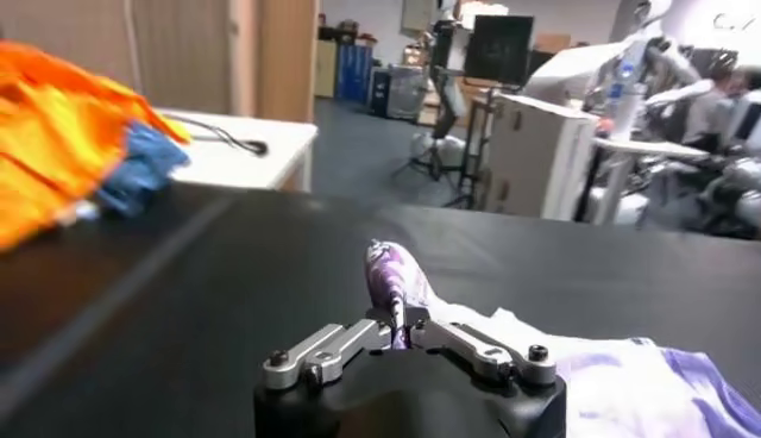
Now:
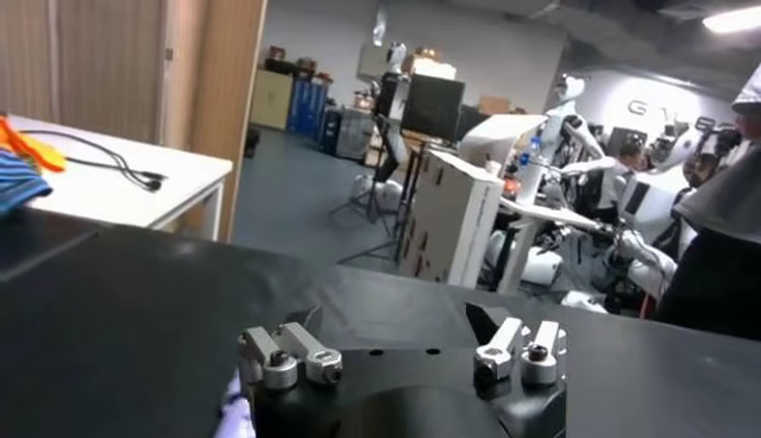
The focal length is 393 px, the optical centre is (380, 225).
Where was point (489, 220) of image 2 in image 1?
[582, 161]
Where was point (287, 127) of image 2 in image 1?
[334, 95]
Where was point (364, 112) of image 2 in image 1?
[413, 68]
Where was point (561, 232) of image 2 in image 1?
[651, 170]
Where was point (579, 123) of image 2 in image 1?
[667, 45]
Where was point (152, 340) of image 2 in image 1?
[330, 287]
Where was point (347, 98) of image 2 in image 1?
[393, 56]
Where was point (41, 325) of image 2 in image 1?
[230, 277]
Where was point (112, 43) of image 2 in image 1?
[181, 25]
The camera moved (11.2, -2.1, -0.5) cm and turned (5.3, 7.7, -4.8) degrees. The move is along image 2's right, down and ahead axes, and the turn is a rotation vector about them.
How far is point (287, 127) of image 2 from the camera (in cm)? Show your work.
Match in image 1: (334, 95)
Lens distortion: small
Without the rotation = (334, 95) rotated by (-5.3, -7.7, 4.8) degrees = (291, 126)
Disparity in x = 291 − 287 = 4 px, too small to triangulate
Estimated depth ≈ 639.4 cm
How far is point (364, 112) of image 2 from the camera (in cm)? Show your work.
Match in image 1: (413, 68)
Lens distortion: small
Without the rotation = (413, 68) rotated by (-5.3, -7.7, 4.8) degrees = (371, 110)
Disparity in x = 371 − 364 = 7 px, too small to triangulate
Estimated depth ≈ 574.1 cm
